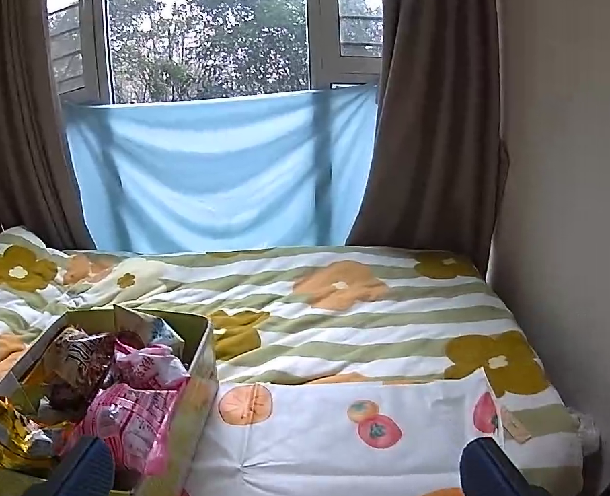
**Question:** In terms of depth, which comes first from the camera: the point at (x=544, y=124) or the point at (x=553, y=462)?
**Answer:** the point at (x=553, y=462)

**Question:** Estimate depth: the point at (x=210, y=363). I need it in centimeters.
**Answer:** about 54.0 cm

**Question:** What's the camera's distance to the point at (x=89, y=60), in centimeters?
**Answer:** about 153.4 cm

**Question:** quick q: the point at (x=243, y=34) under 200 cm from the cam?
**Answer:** yes

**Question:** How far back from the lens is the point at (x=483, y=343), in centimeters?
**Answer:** about 95.6 cm

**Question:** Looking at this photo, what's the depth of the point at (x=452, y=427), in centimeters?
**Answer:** about 50.5 cm

